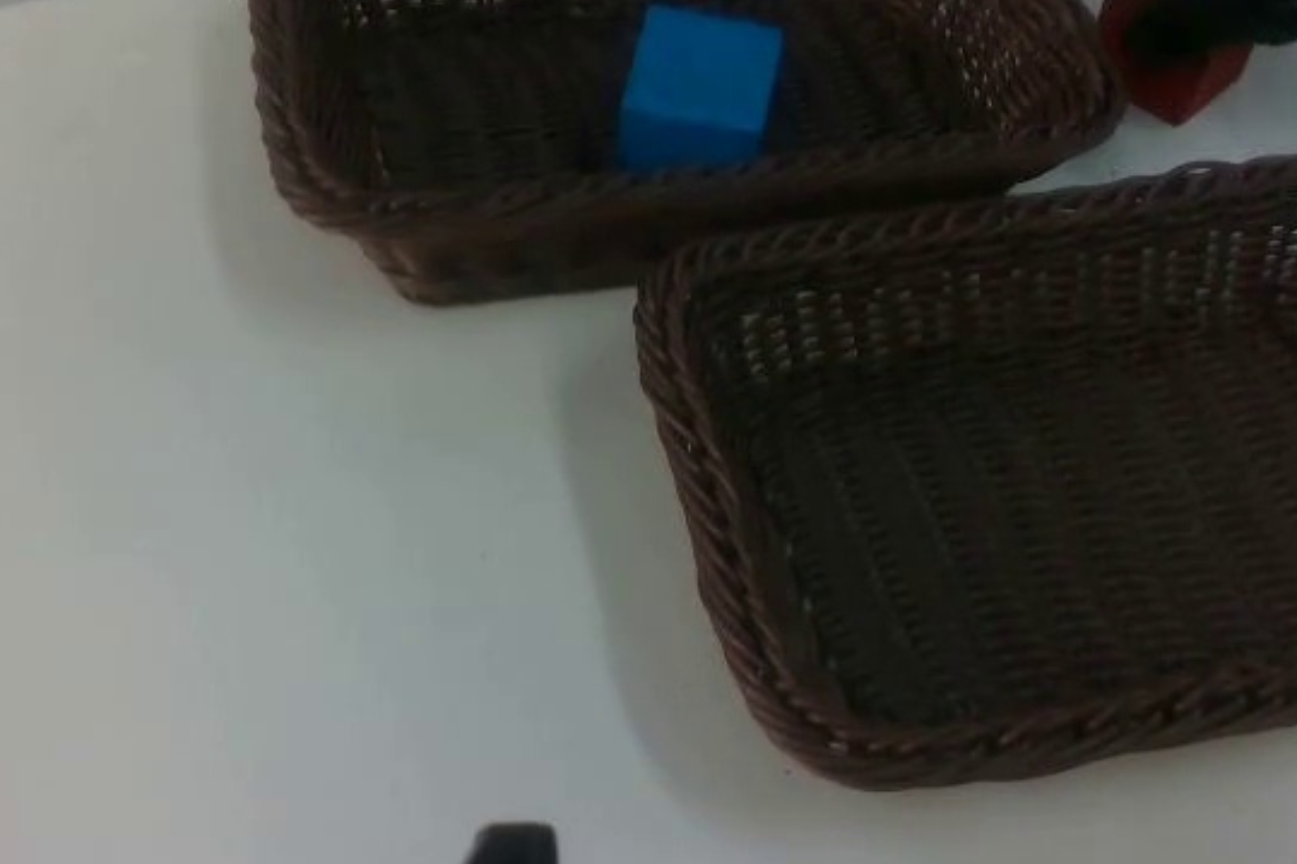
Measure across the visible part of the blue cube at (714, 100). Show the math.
Physical span ≈ 4.8 cm
Edges: (629, 83), (768, 111)
Apparent span = √((768 - 629)² + (111 - 83)²) = 142 px
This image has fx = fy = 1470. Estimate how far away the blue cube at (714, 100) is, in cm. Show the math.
Distance from the camera = focal length × physical span / apparent span = 1470 × 4.8 / 142 = 49.7 cm
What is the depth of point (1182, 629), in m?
0.449
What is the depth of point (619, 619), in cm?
46.0
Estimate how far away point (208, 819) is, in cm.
41.8
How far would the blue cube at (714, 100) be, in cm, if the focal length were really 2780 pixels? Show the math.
Distance from the camera = focal length × physical span / apparent span = 2780 × 4.8 / 142 = 94.0 cm
